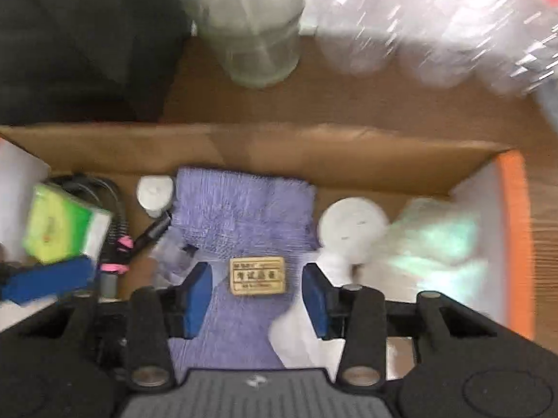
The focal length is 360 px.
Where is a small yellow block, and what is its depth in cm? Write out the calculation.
Location: (252, 275)
Endpoints: (229, 276), (285, 274)
Apparent size = √((285 - 229)² + (276 - 274)²) = 56 px
Actual size ≈ 3.3 cm
Depth = focal length · actual size / apparent size = 360 · 3.3 / 56 = 21.2 cm
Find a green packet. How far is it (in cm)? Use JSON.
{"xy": [64, 227], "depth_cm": 21.0}
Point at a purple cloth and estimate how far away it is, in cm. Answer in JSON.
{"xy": [228, 214], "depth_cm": 21.8}
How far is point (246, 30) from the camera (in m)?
0.214
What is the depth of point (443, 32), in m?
0.190
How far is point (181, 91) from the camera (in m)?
0.288
